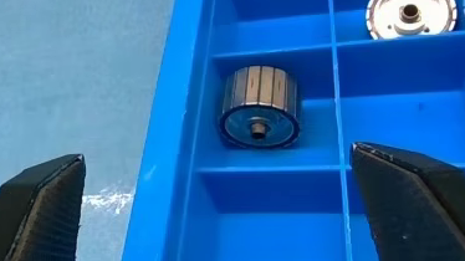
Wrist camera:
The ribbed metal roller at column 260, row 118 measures 31 millimeters across.
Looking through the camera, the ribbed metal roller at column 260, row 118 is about 201 millimeters away.
